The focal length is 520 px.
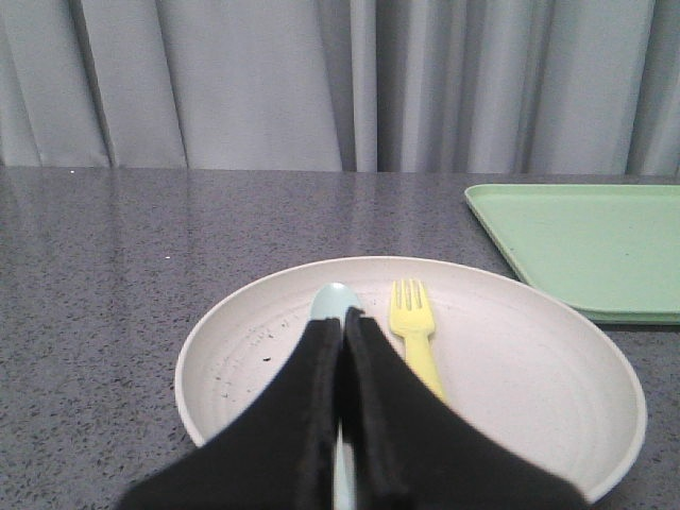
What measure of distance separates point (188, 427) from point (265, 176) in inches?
18.24

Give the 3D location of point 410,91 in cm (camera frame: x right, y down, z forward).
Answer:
(8.4, -16.7, 62.6)

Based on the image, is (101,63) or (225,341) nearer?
(225,341)

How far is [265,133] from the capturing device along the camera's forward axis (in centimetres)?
64.4

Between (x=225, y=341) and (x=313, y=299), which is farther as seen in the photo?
(x=313, y=299)

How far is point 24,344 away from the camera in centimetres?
28.9

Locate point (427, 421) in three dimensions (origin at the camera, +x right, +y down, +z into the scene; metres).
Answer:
(0.012, 0.027, 0.075)

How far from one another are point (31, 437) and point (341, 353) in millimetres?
185

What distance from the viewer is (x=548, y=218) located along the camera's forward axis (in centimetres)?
48.6

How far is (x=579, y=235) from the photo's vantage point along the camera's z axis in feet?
1.461

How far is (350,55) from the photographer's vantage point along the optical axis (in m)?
0.621

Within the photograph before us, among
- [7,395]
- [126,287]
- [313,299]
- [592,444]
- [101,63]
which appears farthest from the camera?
[101,63]

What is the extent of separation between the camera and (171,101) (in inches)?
24.76

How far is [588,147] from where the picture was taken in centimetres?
65.1

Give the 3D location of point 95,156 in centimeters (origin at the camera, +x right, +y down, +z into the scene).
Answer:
(-30.7, -9.3, 65.5)

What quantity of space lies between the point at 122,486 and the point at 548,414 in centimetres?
18.0

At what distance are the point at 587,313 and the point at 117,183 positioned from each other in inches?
19.77

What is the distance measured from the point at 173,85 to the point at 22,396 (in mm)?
455

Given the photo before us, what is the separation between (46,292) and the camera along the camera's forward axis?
34.7 centimetres

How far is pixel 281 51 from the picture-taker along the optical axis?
60.5 centimetres

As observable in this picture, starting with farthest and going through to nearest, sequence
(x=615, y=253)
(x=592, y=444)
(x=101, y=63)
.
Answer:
1. (x=101, y=63)
2. (x=615, y=253)
3. (x=592, y=444)

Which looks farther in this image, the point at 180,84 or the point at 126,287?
the point at 180,84

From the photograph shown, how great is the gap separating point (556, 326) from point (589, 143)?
45.0 cm
